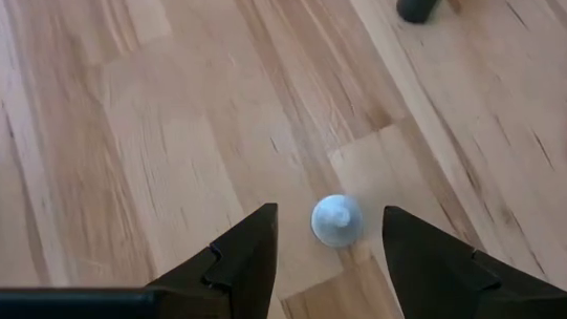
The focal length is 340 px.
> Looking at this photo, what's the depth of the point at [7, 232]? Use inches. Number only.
6
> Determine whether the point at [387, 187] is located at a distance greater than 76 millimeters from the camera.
Yes.
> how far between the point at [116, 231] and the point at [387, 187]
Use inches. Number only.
5
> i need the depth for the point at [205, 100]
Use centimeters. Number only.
16
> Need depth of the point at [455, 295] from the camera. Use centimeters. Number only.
6
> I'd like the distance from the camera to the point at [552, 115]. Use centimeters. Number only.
15
